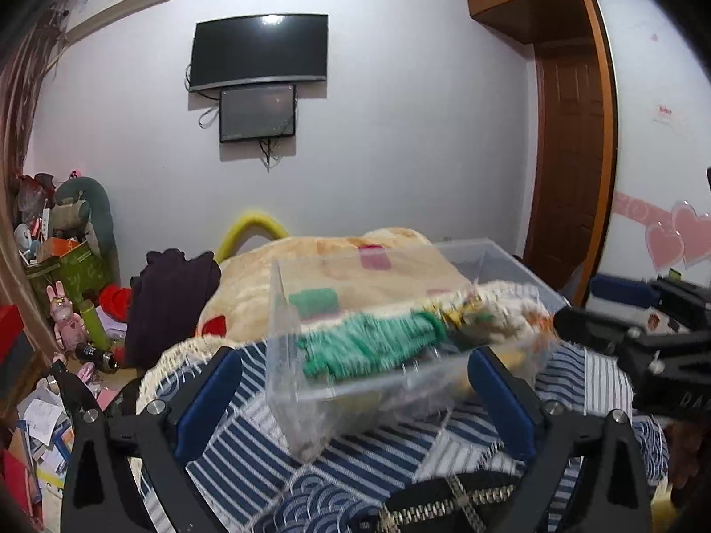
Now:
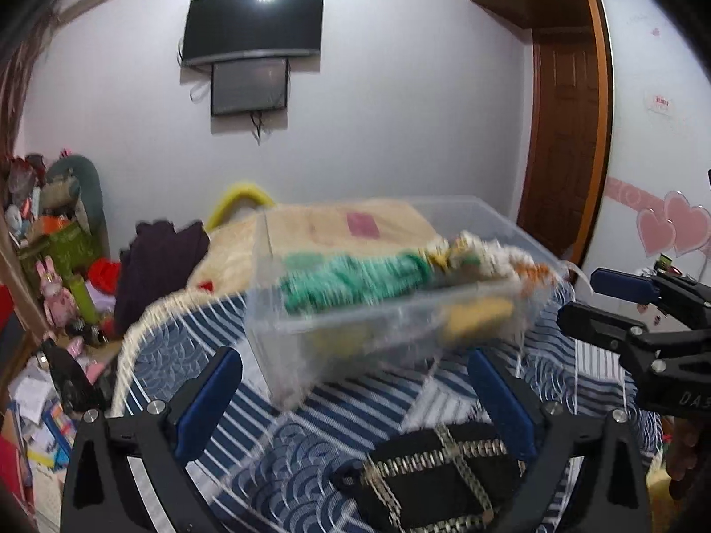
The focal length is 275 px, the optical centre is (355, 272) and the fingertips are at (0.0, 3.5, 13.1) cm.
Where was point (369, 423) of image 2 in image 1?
[385, 474]
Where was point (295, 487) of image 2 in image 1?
[315, 531]
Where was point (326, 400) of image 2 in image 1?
[343, 453]
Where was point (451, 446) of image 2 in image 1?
[461, 495]
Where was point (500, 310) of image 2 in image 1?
[511, 361]
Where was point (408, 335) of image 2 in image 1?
[423, 392]
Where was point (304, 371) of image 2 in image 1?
[322, 425]
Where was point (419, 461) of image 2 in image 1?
[431, 510]
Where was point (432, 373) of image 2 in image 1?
[445, 425]
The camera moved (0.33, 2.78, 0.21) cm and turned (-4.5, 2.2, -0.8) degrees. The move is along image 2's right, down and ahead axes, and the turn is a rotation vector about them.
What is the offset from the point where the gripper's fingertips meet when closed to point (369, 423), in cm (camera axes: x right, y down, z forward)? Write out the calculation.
Same point in image 1: (385, 474)
Lens distortion: too large to triangulate
Estimated depth: about 16.3 cm
Right of the camera: about 0.9 cm
Down from the camera: about 10.1 cm
Offset = (right, down, depth) - fingertips = (0.9, 10.1, 16.3) - (0.0, 3.5, 13.1) = (0.9, 6.6, 3.2) cm
If I closed now, would that point be between the fingertips? no
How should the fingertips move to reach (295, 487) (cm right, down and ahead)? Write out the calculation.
Same point in image 1: (315, 531)
Lens distortion: too large to triangulate
Estimated depth: about 12.6 cm
Right of the camera: about -3.7 cm
Down from the camera: about 13.1 cm
Offset = (right, down, depth) - fingertips = (-3.7, 13.1, 12.6) - (0.0, 3.5, 13.1) = (-3.7, 9.6, -0.5) cm
If I closed now, would that point be between the fingertips? no
